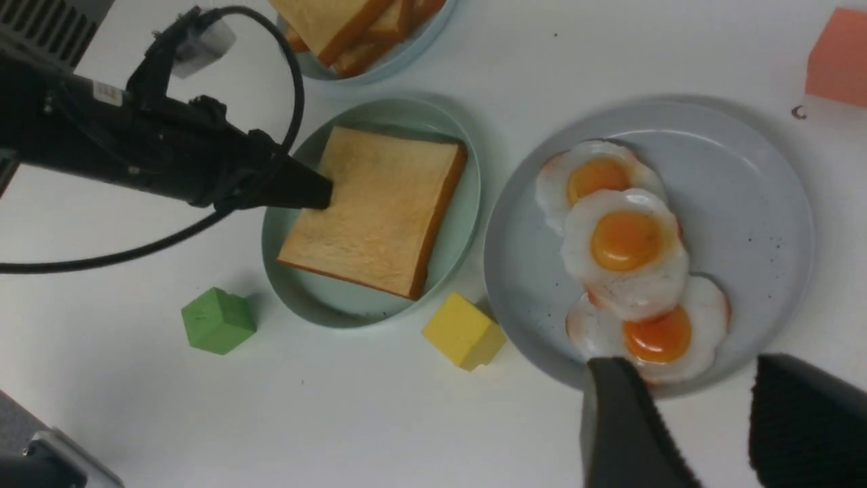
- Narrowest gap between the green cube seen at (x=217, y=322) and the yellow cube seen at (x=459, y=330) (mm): 165
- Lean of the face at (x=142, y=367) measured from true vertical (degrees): 90
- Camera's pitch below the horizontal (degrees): 56
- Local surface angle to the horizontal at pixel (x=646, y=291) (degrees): 8
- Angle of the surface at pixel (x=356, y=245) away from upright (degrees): 89
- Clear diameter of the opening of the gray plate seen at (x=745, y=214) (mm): 177
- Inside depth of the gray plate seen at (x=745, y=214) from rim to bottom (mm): 15
